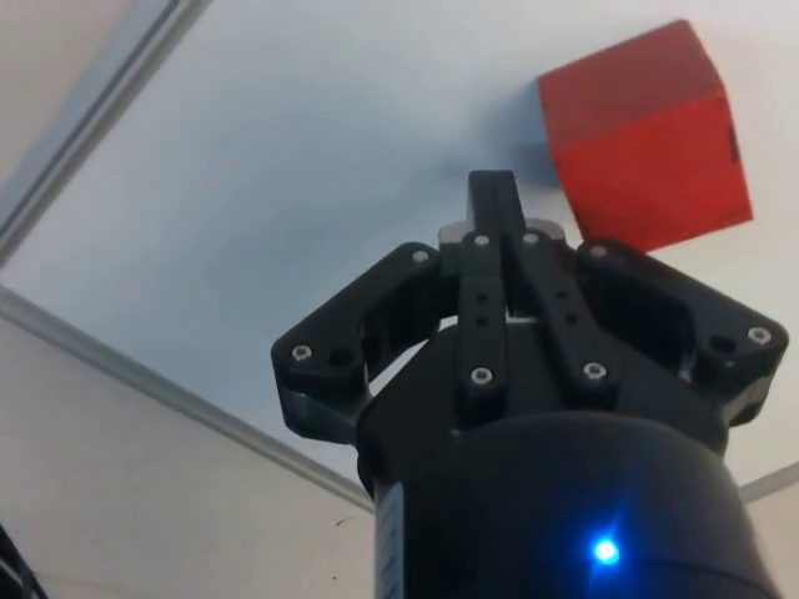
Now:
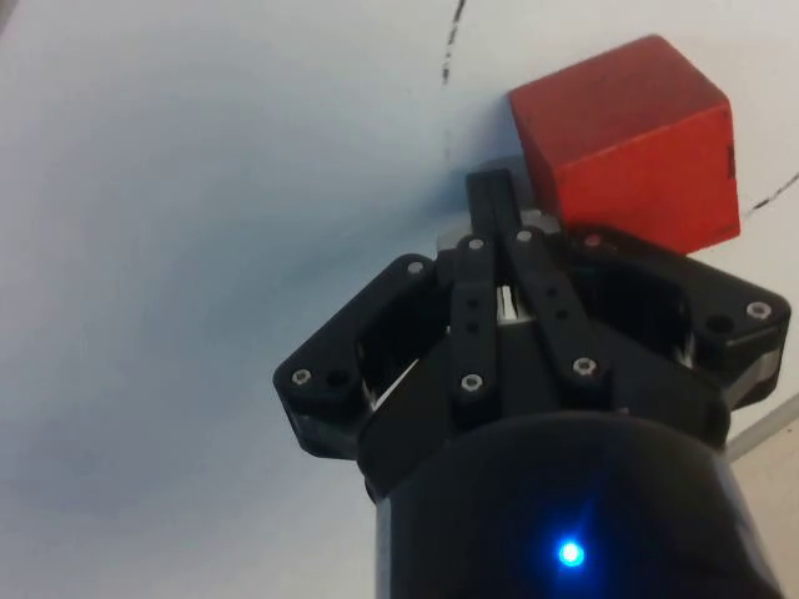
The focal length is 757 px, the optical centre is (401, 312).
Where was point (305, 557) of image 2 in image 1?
hidden
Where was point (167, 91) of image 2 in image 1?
out of view
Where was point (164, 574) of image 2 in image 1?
hidden
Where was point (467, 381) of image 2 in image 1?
moved
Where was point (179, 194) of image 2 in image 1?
out of view
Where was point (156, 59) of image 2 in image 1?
out of view
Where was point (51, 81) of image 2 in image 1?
out of view
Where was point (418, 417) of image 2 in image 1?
moved
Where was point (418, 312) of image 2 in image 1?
moved
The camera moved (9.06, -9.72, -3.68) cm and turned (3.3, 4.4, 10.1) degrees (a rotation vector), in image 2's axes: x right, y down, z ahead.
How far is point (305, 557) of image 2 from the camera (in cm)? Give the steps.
Same point in image 1: hidden, so can't triangulate
Estimated depth ≈ 39.9 cm
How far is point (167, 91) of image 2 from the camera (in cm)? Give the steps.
Same point in image 1: out of view, so can't triangulate
Estimated depth ≈ 21.9 cm
